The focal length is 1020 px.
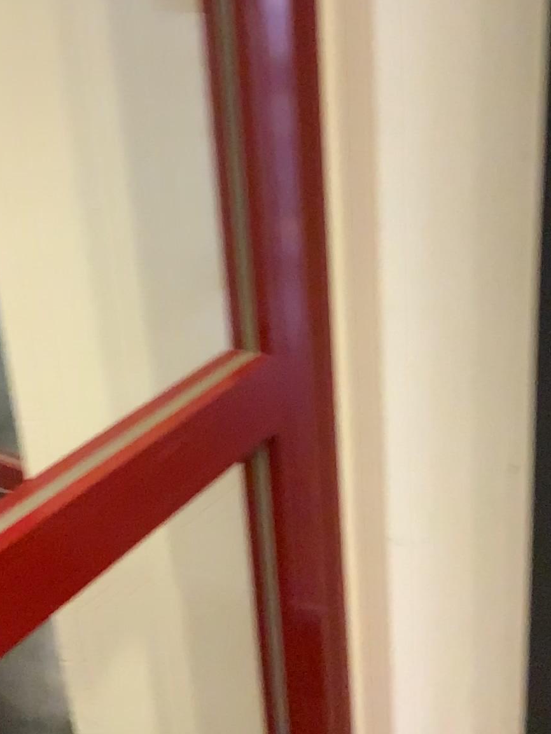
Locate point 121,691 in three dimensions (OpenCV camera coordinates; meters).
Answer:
(-0.29, 0.60, 1.92)

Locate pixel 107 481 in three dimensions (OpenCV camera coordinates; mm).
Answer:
(-147, 100, 890)

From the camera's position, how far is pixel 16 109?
1475mm

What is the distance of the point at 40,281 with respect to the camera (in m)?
1.55

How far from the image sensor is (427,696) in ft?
5.06

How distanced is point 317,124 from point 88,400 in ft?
2.24

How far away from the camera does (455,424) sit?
1307 millimetres

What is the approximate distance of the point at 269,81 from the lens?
1010 mm

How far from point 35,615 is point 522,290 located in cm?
87

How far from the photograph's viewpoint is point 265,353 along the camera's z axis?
1.10m

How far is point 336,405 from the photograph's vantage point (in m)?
1.17

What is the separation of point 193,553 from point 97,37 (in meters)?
0.73

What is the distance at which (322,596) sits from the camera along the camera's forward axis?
1.24m

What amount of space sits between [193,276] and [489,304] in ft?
1.47

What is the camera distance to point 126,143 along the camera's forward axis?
48.2 inches

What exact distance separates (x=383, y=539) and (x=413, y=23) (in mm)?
639

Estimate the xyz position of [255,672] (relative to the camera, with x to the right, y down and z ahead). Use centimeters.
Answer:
(-3, 40, 137)
